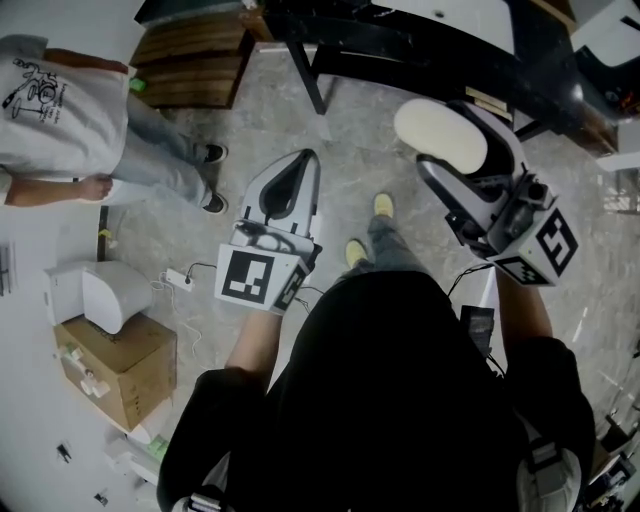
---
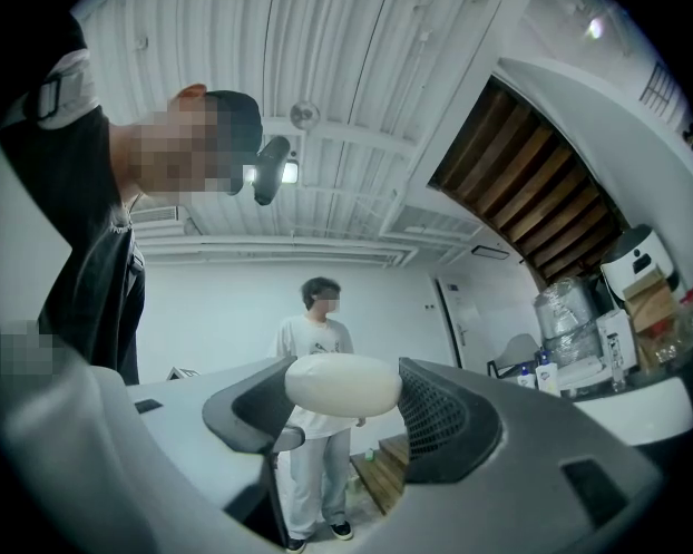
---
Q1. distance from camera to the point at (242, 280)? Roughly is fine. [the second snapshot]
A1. Estimated at 2.1 m.

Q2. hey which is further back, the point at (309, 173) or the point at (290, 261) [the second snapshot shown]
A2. Looks like the point at (290, 261).

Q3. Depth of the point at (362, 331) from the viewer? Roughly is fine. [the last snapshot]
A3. Estimated at 2.1 m.

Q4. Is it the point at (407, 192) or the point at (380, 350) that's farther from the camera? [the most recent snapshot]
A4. Farther: the point at (380, 350)

